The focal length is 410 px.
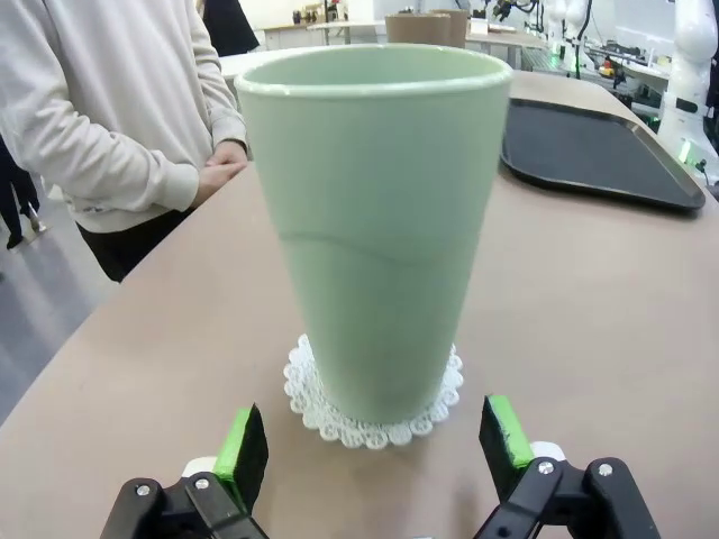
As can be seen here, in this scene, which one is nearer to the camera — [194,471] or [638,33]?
[194,471]

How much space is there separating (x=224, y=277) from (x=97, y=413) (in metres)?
0.14

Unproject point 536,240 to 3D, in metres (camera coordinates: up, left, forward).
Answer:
(0.026, -0.148, 0.312)

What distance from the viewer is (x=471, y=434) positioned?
186 millimetres

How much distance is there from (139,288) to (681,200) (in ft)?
1.83

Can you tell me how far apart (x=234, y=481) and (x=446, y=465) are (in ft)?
0.37

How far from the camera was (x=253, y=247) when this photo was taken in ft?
1.07

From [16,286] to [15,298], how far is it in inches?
4.77

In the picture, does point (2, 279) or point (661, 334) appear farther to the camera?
point (2, 279)

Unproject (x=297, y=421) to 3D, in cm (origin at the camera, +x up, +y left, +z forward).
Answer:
(-7.7, 3.0, 19.9)

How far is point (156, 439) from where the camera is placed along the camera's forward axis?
188 mm

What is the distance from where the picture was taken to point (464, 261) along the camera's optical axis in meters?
0.14

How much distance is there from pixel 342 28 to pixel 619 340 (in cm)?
388.3

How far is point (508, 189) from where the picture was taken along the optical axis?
1.256 feet

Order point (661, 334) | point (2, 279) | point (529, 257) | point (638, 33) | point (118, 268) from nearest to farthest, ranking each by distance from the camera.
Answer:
point (661, 334) < point (529, 257) < point (118, 268) < point (638, 33) < point (2, 279)

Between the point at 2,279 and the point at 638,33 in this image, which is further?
the point at 2,279

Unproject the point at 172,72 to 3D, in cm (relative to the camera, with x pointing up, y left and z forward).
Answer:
(31.1, 28.6, 53.8)

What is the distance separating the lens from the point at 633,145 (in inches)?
19.23

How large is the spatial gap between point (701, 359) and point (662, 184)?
0.949 feet

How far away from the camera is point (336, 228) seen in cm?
11.4

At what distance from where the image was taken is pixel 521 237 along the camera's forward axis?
31.7 cm

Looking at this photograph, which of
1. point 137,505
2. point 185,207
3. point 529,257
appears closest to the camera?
point 137,505

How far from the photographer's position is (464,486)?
0.16 m
